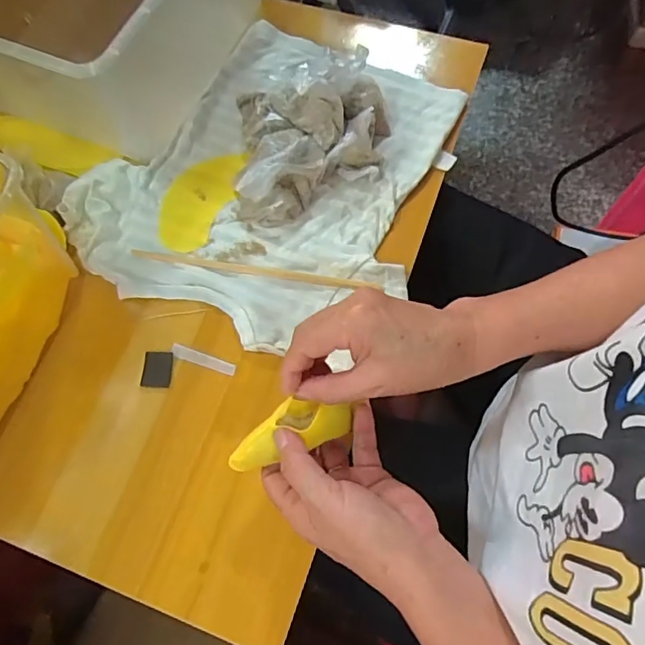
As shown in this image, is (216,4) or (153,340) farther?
(216,4)

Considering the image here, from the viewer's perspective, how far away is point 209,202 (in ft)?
1.582

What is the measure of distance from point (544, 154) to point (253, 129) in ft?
2.673

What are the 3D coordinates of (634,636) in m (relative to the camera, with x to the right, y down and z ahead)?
(0.122, 0.123, 0.196)

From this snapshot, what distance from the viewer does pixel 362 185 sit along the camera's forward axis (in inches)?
18.55

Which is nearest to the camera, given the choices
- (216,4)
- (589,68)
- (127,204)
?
(127,204)

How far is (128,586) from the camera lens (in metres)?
0.372

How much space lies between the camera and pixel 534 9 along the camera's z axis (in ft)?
3.824

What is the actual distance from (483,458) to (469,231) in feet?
0.737

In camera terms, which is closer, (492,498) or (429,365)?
(429,365)

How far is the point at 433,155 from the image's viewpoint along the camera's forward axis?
47.9 centimetres

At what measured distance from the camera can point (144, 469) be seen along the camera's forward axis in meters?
0.396

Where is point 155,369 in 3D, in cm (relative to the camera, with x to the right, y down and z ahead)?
(-14.2, 4.0, 42.6)

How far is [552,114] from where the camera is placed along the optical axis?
3.650 ft

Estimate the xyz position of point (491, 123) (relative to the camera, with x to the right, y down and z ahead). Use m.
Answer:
(0.370, -0.436, 1.101)

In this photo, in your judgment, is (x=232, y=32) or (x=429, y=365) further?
(x=232, y=32)

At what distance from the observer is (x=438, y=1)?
1203mm

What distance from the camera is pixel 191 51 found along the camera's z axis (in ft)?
1.724

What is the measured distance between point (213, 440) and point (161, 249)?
0.603ft

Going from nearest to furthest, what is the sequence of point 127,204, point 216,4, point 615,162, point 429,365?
1. point 429,365
2. point 127,204
3. point 216,4
4. point 615,162

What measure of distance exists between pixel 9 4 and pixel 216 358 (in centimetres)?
49.0

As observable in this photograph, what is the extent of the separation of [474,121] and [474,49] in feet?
1.994

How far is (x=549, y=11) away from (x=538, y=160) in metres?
0.407
